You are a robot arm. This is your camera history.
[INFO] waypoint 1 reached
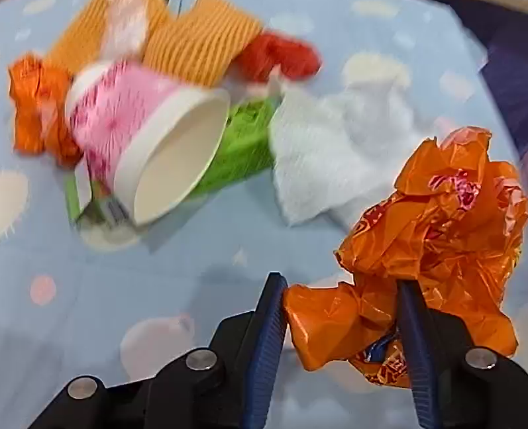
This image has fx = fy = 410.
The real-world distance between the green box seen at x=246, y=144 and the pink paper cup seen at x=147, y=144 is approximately 0.078 meters.
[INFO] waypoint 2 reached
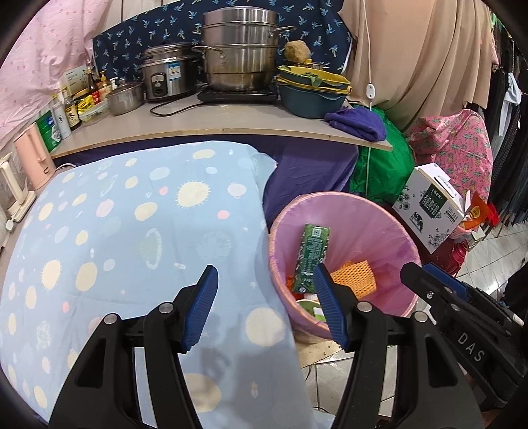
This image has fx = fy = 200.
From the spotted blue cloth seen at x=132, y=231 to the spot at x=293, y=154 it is 0.529 meters.
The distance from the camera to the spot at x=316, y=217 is 0.355 meters.
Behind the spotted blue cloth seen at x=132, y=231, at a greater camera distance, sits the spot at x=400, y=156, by 0.356 meters.
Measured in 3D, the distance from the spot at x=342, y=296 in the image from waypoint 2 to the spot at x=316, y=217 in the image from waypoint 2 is 0.279 meters.
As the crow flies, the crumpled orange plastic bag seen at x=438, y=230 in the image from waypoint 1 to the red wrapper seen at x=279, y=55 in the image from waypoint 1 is 0.245 meters.
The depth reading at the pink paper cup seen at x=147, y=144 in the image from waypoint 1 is 0.193 meters.
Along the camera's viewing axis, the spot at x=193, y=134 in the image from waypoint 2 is 0.485 meters out.
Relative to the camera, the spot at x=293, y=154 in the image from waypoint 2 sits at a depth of 0.646 meters.
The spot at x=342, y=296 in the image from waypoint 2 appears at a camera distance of 0.085 meters.
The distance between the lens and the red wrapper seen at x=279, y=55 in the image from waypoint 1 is 0.312 meters.
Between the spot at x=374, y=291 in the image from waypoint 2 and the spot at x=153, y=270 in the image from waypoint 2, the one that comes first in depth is the spot at x=153, y=270 in the image from waypoint 2.
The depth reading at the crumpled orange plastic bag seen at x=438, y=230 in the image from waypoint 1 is 0.110 meters.
